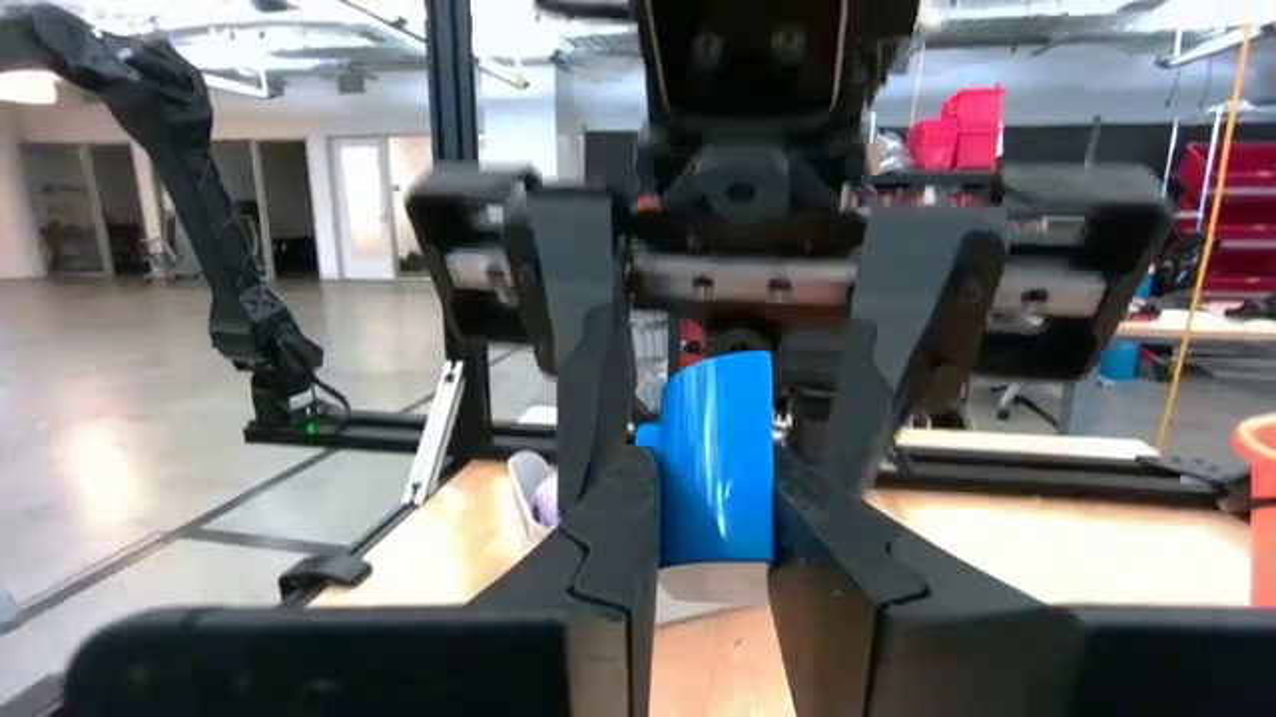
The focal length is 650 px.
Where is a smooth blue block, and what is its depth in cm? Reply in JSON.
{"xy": [710, 445], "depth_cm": 9.5}
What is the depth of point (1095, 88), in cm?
415.8
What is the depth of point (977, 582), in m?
0.061
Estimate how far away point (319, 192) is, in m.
5.016
